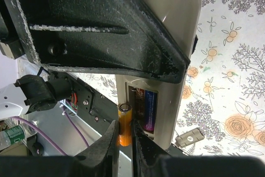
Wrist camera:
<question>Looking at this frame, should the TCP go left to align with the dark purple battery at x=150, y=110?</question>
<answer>no</answer>
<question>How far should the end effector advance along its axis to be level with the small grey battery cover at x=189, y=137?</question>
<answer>approximately 0.089 metres</answer>
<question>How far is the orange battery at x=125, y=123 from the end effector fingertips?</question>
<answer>approximately 0.013 metres</answer>
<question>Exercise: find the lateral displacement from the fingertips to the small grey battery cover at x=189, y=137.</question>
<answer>0.125 metres to the right</answer>
